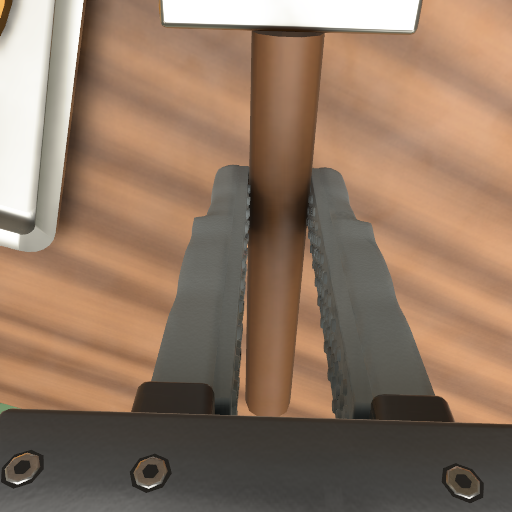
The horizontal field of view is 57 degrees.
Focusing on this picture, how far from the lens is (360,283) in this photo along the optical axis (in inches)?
4.14

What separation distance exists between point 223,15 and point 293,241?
7.0 cm

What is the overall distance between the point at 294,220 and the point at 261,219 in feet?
0.035

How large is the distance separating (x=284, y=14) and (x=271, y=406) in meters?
0.147

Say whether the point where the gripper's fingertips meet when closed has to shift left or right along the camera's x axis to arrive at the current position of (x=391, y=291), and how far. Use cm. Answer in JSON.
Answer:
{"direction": "right", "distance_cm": 2.2}

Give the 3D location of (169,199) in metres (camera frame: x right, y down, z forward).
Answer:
(-0.050, -0.033, 0.275)

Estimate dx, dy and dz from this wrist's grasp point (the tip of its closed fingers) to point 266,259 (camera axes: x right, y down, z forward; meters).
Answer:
(-0.004, 0.025, -0.007)

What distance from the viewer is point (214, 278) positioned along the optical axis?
0.105m

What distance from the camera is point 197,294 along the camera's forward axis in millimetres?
101

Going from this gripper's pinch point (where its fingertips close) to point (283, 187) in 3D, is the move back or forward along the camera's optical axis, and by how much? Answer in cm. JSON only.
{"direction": "back", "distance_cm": 2.2}

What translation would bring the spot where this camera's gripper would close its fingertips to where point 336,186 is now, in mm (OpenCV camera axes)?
(17, 2, -18)

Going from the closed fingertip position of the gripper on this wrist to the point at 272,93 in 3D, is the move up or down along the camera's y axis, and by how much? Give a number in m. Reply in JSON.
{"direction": "up", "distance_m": 0.021}

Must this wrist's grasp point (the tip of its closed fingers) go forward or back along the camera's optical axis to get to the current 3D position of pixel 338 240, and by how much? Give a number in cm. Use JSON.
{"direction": "back", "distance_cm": 4.6}

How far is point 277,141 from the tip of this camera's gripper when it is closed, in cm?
3.1

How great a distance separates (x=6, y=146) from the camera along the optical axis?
256mm

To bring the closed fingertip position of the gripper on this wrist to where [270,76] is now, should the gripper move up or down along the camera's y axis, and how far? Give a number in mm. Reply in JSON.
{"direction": "up", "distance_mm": 25}

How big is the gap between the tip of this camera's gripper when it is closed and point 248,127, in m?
0.096

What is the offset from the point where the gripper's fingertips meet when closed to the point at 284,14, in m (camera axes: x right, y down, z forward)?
(0.000, -0.040, -0.041)

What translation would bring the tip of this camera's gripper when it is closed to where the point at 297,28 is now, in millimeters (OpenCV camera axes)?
(3, -38, -39)

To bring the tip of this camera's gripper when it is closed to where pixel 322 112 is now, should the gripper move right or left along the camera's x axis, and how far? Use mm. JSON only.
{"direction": "right", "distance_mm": 27}
